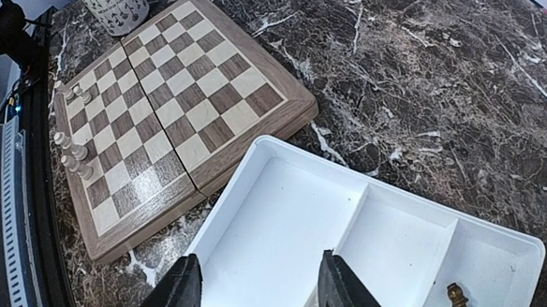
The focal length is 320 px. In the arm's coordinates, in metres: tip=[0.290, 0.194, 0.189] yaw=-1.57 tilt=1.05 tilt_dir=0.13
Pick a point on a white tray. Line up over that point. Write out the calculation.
White tray: at (290, 205)
Spot straight below the gripper: (310, 285)
Gap right in the image ≈ -0.014 m
Gap up in the image ≈ 0.073 m
Image right, in the arm's axes = (cos(yaw), sin(yaw)) = (cos(-1.57), sin(-1.57)) = (0.001, -1.000)
Image up, in the arm's axes = (-sin(yaw), cos(yaw)) = (1.000, 0.001)
Move = gap right × image right + gap up × image up = -0.014 × (0.001, -1.000) + 0.073 × (1.000, 0.001) = (0.073, 0.014) m
Target = tip + move = (0.290, 0.194) + (0.073, 0.014) = (0.363, 0.208) m
Distance to move = √(0.073² + 0.014²) = 0.074 m
Lined up to begin with (within 0.02 m)? 0.074 ≥ 0.02, so no
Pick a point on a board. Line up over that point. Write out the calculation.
Board: at (186, 91)
Spot straight below the gripper: (310, 285)
Gap right in the image ≈ -0.121 m
Gap up in the image ≈ 0.206 m
Image right, in the arm's axes = (cos(yaw), sin(yaw)) = (cos(-1.57), sin(-1.57)) = (0.001, -1.000)
Image up, in the arm's axes = (-sin(yaw), cos(yaw)) = (1.000, 0.001)
Move = gap right × image right + gap up × image up = -0.121 × (0.001, -1.000) + 0.206 × (1.000, 0.001) = (0.206, 0.121) m
Target = tip + move = (0.290, 0.194) + (0.206, 0.121) = (0.496, 0.315) m
Distance to move = √(0.206² + 0.121²) = 0.239 m
Lined up to begin with (within 0.02 m)? 0.239 ≥ 0.02, so no
